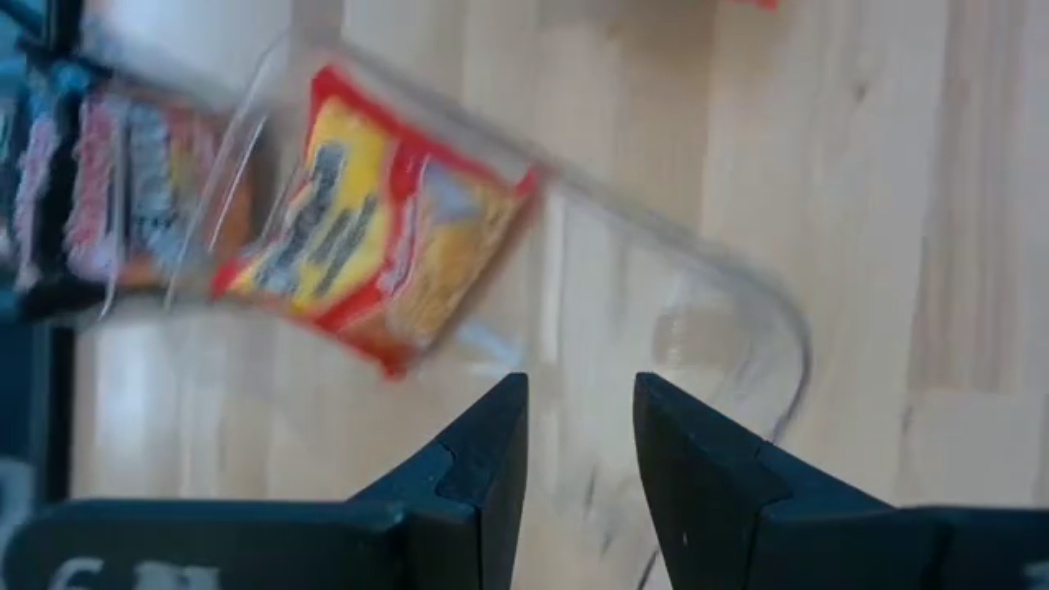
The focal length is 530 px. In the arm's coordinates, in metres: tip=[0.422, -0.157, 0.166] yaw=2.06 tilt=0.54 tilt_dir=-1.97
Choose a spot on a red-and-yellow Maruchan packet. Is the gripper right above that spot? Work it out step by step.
Red-and-yellow Maruchan packet: pixel (402, 210)
Where the gripper would land: (670, 357)
Gap right in the image ≈ -0.137 m
Gap up in the image ≈ 0.080 m
Image right, in the arm's axes = (cos(yaw), sin(yaw)) = (cos(2.06), sin(2.06)) = (-0.470, 0.883)
Image up, in the arm's axes = (-sin(yaw), cos(yaw)) = (-0.883, -0.470)
Move = gap right * image right + gap up * image up = -0.137 * (-0.470, 0.883) + 0.080 * (-0.883, -0.470) = (-0.006, -0.159) m
Goal = tip + move = (0.422, -0.157) + (-0.006, -0.159) = (0.416, -0.316) m
Length of the move = sqrt((-0.006)^2 + (-0.159)^2) = 0.159 m
Lined up (within 0.02 m)? 0.159 >= 0.02, so no
